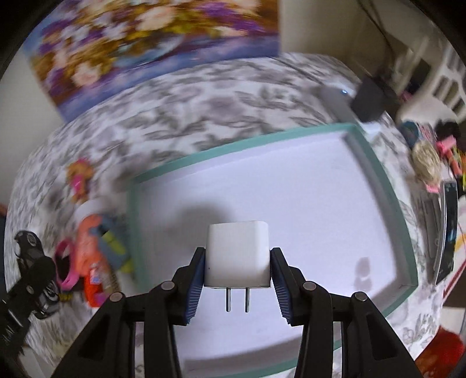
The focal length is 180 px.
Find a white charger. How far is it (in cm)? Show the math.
Position in the image: (237, 253)
Edges: (204, 268), (270, 265)
Size in the image = sqrt((270 - 204)^2 + (268 - 265)^2) = 66 px
Real size ≈ 3.9 cm
Depth = focal length * real size / size in the image = 180 * 3.9 / 66 = 10.6 cm
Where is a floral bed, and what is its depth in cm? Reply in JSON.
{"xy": [204, 96], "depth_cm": 25.1}
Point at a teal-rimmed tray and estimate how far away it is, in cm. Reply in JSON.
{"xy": [379, 171], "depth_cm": 17.0}
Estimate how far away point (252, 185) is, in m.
0.195
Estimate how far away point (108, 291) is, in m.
0.148
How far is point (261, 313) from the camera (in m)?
0.153
